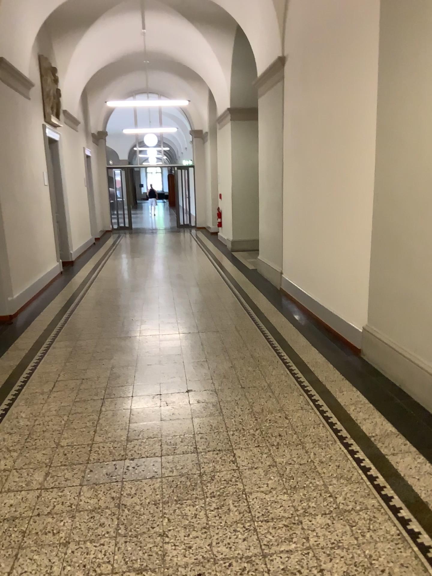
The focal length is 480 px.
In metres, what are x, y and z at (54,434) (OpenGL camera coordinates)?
(-0.99, -0.90, -2.91)

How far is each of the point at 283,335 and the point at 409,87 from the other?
2466 mm

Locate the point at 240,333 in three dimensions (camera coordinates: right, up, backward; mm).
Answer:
(240, -469, -4797)

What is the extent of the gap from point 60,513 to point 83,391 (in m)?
1.34

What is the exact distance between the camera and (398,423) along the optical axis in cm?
294

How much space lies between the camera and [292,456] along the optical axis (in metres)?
2.61

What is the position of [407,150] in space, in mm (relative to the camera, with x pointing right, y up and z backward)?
(1286, 916, -3225)

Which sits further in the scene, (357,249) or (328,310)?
(328,310)

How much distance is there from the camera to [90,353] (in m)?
4.29

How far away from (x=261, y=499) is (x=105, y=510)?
2.38ft

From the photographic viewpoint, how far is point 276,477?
243cm

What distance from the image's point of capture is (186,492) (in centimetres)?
233

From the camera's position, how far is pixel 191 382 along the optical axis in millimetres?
3623

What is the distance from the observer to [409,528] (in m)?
2.05

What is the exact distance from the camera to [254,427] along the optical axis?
2932mm

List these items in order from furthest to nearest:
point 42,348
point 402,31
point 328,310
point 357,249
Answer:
point 328,310
point 42,348
point 357,249
point 402,31

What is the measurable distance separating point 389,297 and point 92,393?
234 centimetres

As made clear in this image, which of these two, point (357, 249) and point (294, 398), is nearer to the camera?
point (294, 398)

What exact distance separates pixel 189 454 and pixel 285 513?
0.69 m

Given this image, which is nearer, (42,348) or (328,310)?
(42,348)

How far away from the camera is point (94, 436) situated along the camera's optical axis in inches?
113

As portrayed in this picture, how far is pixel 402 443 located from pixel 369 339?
133cm

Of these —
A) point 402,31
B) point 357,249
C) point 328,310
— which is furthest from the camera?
point 328,310
